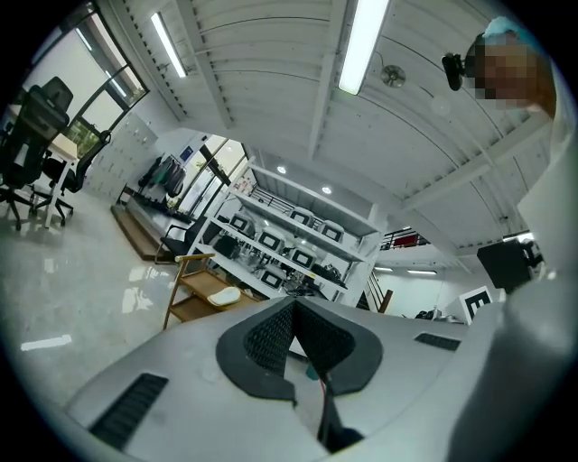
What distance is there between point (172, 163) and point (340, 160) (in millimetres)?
4195

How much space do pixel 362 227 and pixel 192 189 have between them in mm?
5837

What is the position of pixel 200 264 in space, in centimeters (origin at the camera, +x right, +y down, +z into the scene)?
(-148.2, 53.8, 192.4)

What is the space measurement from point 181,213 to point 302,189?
186.20 inches

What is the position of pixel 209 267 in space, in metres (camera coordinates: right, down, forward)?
(-1.298, 0.564, 1.905)

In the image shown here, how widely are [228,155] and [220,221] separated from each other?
555.6 centimetres

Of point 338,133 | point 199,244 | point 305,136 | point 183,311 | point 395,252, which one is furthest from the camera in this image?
point 395,252

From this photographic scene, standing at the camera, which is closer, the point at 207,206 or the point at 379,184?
the point at 379,184

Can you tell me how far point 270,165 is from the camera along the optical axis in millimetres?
6357

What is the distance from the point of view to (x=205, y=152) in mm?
4182

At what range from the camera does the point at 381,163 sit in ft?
5.746

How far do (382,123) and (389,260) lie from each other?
5238 mm

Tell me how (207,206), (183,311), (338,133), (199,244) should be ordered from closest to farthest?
1. (183,311)
2. (199,244)
3. (338,133)
4. (207,206)

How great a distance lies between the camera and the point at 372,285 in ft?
16.084

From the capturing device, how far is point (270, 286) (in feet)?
5.089

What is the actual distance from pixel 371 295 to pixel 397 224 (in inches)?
116.65

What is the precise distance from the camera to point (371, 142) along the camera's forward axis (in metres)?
1.530

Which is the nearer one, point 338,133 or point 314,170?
point 338,133

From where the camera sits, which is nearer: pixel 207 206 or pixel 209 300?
pixel 209 300

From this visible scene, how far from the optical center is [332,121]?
154.1 cm

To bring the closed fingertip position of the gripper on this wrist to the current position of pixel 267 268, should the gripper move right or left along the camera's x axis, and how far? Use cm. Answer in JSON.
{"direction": "left", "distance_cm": 29.8}

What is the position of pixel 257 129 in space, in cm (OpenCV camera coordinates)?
(-68.5, -202.2, 230.0)

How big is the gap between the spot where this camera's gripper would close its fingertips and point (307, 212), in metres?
1.606

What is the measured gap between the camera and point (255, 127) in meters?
2.268

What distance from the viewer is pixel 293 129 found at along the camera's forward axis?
6.481 ft

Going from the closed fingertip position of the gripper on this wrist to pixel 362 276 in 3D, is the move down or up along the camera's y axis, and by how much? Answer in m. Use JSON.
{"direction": "down", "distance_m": 0.606}

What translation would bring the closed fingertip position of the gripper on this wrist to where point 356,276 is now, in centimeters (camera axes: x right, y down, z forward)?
(90.7, 59.7, 170.2)
